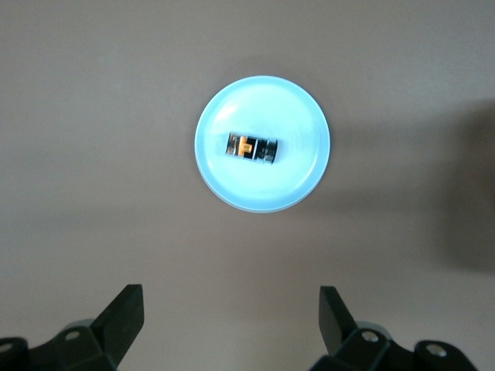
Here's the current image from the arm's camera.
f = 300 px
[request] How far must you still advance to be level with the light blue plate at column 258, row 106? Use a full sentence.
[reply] The forward offset of the light blue plate from the gripper's fingertips along the tool axis is 26.1 centimetres.
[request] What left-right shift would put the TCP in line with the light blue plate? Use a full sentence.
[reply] The left-right offset of the light blue plate with respect to the end effector is 2.2 centimetres right.
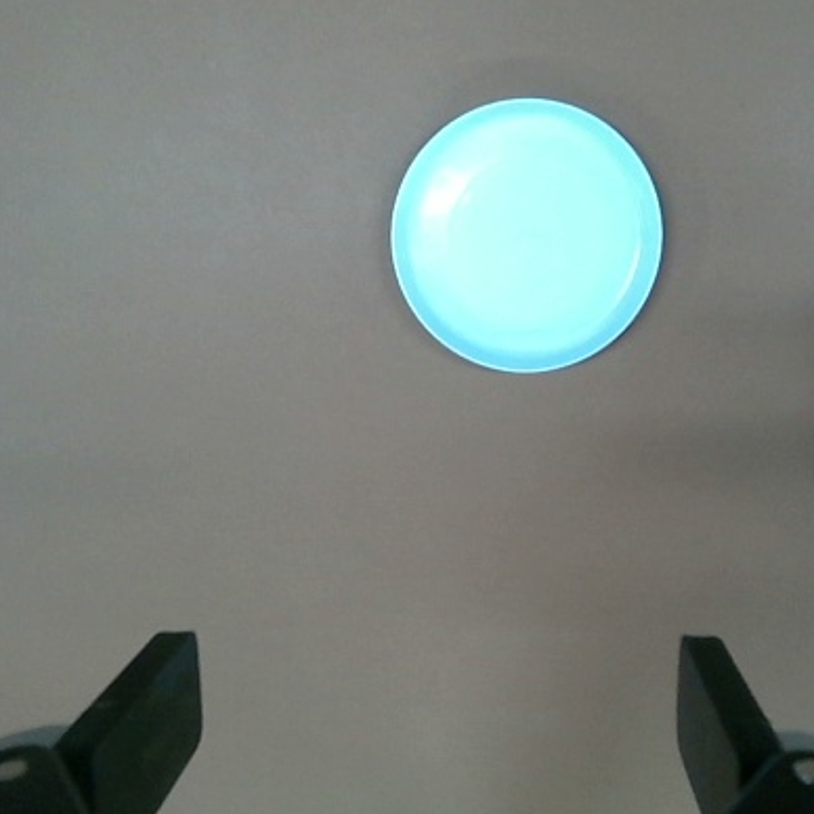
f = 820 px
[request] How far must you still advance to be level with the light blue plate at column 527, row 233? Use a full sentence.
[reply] The forward offset of the light blue plate from the gripper's fingertips along the tool axis is 41.7 centimetres.
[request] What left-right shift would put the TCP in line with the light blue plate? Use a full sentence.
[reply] The left-right offset of the light blue plate with respect to the end effector is 3.6 centimetres right.
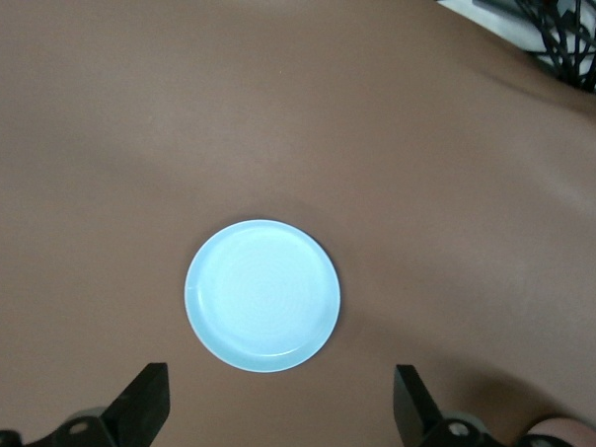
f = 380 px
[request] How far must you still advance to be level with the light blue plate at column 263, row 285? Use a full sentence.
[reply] The forward offset of the light blue plate from the gripper's fingertips along the tool axis is 30.2 centimetres.
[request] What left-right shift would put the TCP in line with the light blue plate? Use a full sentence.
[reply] The left-right offset of the light blue plate with respect to the end effector is 4.0 centimetres left.
